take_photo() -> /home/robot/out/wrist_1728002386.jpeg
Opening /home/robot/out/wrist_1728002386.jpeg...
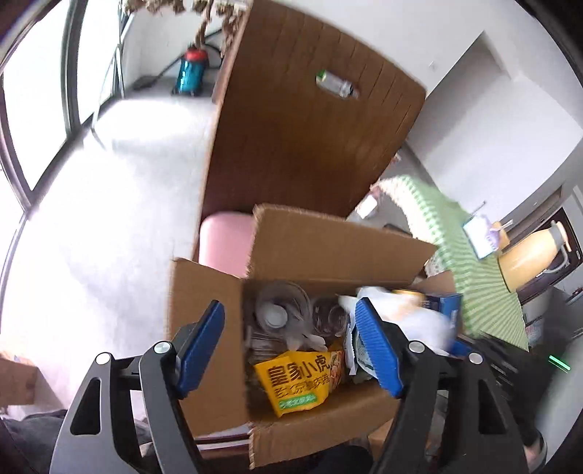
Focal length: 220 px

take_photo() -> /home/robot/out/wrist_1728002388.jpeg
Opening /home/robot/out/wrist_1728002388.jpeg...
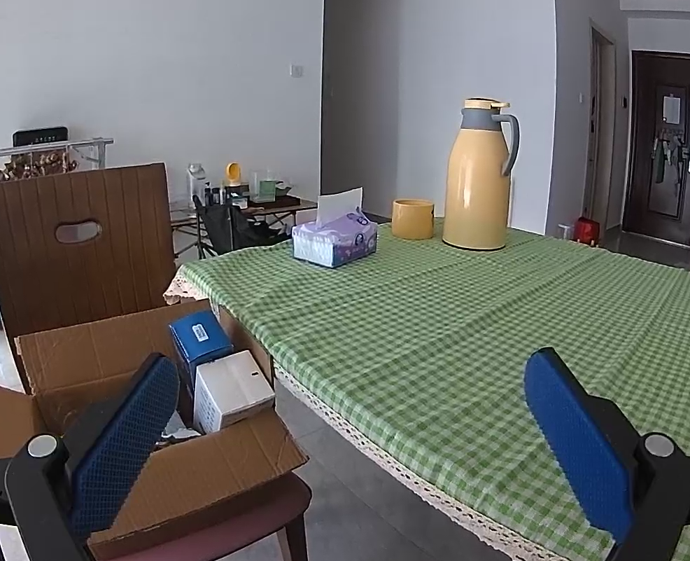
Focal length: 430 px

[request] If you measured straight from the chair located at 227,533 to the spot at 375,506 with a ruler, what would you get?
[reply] 71.8 centimeters
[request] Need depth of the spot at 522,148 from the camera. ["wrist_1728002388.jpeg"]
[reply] 296.7 centimeters
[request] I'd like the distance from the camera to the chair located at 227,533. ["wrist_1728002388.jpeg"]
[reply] 48.2 centimeters
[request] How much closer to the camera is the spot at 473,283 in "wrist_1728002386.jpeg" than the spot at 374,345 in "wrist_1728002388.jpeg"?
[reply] 18.5 centimeters
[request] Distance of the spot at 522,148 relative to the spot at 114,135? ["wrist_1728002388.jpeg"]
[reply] 283.1 centimeters
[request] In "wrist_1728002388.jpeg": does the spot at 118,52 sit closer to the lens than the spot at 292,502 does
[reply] No
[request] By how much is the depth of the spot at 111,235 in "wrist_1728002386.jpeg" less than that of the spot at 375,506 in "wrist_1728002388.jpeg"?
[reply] 30.4 centimeters
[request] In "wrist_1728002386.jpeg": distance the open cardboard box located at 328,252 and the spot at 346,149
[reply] 27.5 centimeters
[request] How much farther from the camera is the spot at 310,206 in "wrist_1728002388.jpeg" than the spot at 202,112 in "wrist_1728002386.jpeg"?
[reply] 125.0 centimeters
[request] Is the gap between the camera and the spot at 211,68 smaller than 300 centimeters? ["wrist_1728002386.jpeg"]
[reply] Yes
